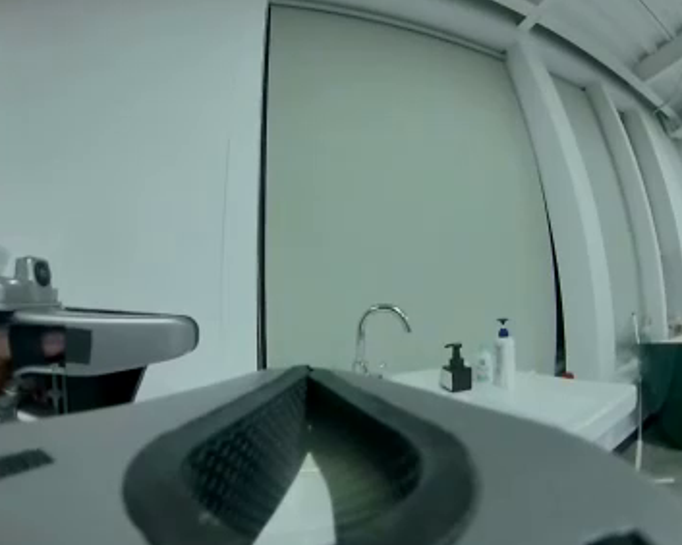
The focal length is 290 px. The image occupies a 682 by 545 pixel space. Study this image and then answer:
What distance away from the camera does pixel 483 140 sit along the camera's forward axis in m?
1.376

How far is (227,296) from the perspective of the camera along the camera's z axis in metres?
0.769

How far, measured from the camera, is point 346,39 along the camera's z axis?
3.887 ft

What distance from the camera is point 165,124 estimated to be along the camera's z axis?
75.3 centimetres

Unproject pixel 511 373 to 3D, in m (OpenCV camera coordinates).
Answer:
(0.494, 0.304, 0.791)

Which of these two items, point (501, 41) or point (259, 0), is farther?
point (501, 41)

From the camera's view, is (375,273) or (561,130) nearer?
(375,273)

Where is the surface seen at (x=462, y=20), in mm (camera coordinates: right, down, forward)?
(769, -1472, 1306)

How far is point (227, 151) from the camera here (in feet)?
2.640

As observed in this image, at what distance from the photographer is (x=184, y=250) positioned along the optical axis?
0.746 m

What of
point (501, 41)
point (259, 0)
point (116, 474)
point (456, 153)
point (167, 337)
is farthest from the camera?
point (501, 41)

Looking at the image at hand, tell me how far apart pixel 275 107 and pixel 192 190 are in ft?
1.744

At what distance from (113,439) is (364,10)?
1.880m

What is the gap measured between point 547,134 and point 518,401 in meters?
1.519

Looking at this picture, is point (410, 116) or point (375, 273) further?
point (410, 116)

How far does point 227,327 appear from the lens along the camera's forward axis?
76.2cm

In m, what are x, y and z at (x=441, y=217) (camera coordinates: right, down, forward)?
(0.436, -0.230, 1.217)

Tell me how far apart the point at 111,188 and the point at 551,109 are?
216.6cm

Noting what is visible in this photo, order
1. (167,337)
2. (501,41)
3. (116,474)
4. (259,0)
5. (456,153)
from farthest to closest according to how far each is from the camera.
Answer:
1. (501,41)
2. (456,153)
3. (259,0)
4. (167,337)
5. (116,474)

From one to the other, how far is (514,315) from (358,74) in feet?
4.467

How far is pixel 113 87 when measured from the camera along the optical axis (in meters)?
0.703

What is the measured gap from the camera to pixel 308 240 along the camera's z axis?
3.342 ft

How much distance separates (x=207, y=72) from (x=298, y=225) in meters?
0.641
